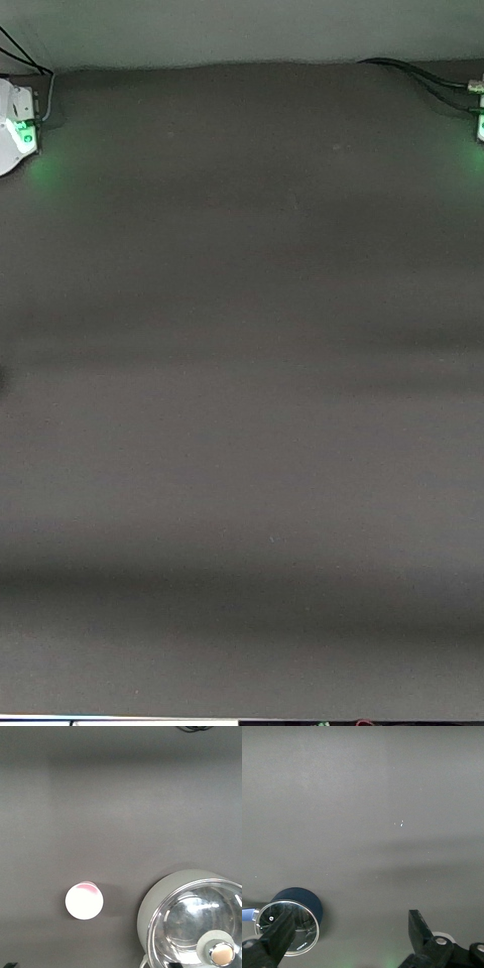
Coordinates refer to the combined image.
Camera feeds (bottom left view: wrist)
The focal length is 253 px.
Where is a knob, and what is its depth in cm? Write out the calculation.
Position in the image: (218, 950)
Endpoints: (213, 962), (230, 946)
Size in pixels = √((230 − 213)² + (962 − 946)²) = 23 px
Physical size ≈ 4.0 cm
Depth = focal length × physical size / size in pixels = 253 × 4.0 / 23 = 44.0 cm
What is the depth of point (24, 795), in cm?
55.5
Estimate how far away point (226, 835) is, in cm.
58.1
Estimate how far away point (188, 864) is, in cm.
59.1
